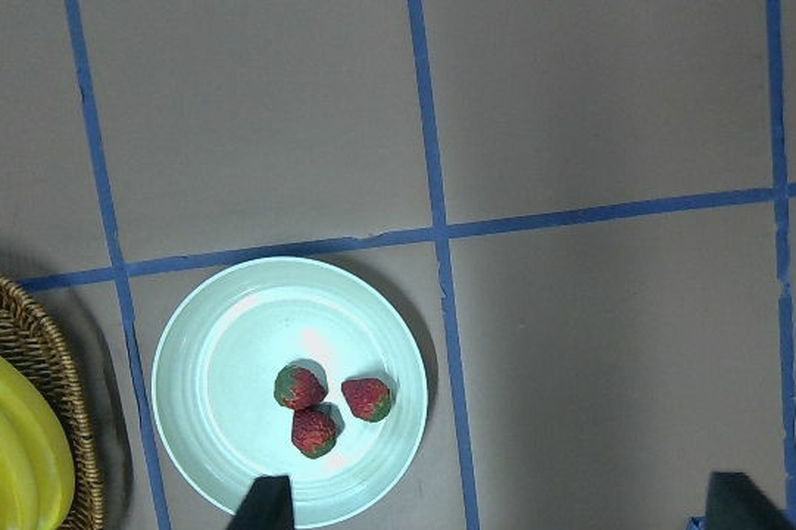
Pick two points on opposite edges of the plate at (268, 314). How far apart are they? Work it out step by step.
Physical size ≈ 19.6 cm
Edges: (155, 361), (424, 419)
Size in pixels = √((424 - 155)² + (419 - 361)²) = 275 px
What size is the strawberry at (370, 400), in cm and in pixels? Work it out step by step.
Physical size ≈ 3.2 cm
Edges: (346, 400), (392, 400)
Size in pixels = 392 - 346 = 46 px
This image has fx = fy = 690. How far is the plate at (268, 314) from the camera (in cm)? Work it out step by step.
Distance from the camera = focal length × physical size / size in pixels = 690 × 19.6 / 275 = 49.2 cm
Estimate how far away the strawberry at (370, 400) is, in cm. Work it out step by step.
Distance from the camera = focal length × physical size / size in pixels = 690 × 3.2 / 46 = 48.0 cm
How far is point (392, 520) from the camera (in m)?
0.524
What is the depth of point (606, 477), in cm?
51.2
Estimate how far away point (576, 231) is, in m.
0.487
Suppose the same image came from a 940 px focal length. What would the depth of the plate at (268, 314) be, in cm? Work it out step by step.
Distance from the camera = focal length × physical size / size in pixels = 940 × 19.6 / 275 = 67.0 cm
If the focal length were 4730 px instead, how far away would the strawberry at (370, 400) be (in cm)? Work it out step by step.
Distance from the camera = focal length × physical size / size in pixels = 4730 × 3.2 / 46 = 329.0 cm
